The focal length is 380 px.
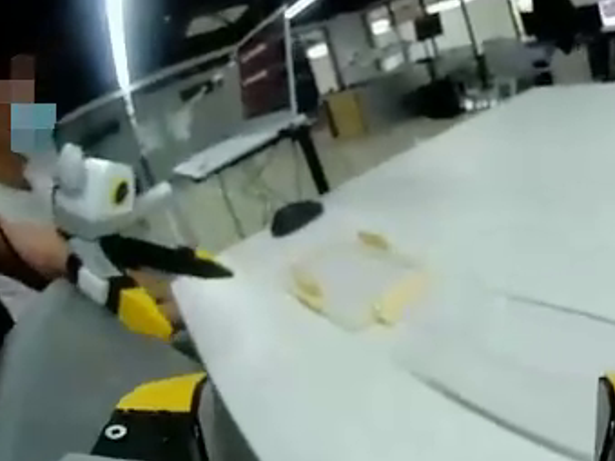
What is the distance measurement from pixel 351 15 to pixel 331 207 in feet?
17.65

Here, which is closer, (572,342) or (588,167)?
(572,342)

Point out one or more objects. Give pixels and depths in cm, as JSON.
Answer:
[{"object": "container", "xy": [358, 278], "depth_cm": 41.7}]

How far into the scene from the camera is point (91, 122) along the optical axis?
15.853 feet

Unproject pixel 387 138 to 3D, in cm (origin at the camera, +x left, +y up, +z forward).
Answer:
(-92.6, 108.5, 438.6)

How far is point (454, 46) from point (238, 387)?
5.44m

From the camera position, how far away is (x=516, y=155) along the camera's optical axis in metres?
0.58

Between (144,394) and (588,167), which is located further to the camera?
(588,167)

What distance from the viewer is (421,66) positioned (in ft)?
15.54

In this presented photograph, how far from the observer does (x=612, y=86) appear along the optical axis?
0.79 meters

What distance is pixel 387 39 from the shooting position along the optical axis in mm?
4999

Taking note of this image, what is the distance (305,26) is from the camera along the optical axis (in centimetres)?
524.6

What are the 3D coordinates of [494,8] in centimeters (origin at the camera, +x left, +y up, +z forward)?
(-231.6, 294.5, 399.0)

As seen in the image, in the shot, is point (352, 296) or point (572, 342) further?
point (352, 296)

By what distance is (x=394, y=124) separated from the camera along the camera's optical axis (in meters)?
4.90

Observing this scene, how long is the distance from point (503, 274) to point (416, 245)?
129mm

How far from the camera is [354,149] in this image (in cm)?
442.2

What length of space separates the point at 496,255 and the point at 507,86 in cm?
299.0
